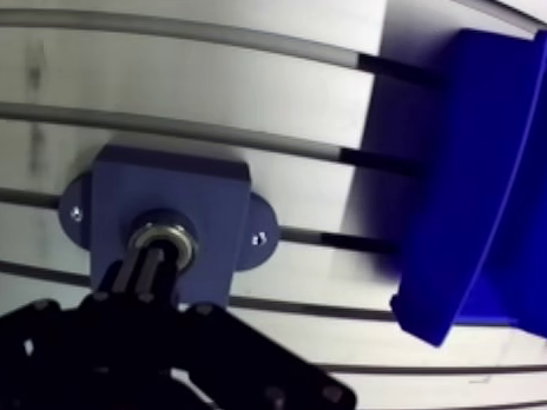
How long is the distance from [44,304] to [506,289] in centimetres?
26.4

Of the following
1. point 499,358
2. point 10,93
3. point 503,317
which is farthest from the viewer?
point 499,358

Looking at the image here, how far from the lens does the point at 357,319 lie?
283 millimetres

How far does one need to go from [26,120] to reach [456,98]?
22.1 centimetres

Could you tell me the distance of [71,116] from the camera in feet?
0.704

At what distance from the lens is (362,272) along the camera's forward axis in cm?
26.8

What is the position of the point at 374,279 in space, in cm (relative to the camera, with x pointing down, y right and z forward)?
(4.5, 6.2, 27.1)

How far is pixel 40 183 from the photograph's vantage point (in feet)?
0.726

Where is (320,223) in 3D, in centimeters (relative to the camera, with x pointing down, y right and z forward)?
(1.0, 2.6, 25.0)

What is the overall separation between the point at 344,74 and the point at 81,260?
7.00 inches

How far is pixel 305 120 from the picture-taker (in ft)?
0.734

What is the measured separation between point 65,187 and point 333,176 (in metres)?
0.144

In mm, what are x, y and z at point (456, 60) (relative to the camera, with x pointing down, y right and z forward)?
(-75, 96, 213)

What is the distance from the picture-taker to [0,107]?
0.207 metres

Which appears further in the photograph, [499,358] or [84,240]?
[499,358]

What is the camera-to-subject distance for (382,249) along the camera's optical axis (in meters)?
0.267

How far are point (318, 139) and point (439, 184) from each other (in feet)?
0.220

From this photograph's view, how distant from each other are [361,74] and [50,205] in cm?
18.1

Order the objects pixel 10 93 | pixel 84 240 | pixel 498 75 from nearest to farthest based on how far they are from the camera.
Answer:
1. pixel 498 75
2. pixel 10 93
3. pixel 84 240

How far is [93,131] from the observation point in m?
0.214

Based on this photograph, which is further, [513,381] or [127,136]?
[513,381]

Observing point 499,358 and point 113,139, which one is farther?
point 499,358

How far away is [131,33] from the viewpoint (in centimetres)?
19.7
